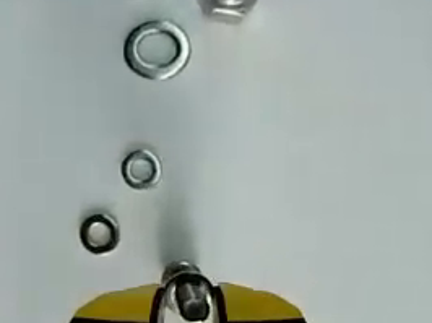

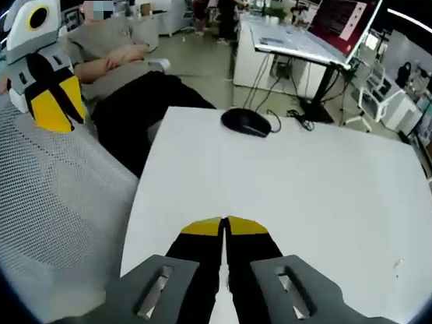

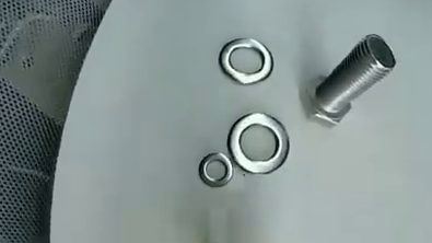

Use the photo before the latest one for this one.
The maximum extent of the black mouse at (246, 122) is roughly 116 mm.
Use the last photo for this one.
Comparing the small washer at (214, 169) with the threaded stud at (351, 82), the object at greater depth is the small washer.
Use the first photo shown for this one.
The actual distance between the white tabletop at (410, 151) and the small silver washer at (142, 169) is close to 162 mm.
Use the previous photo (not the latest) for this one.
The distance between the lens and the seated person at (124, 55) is 645 mm.
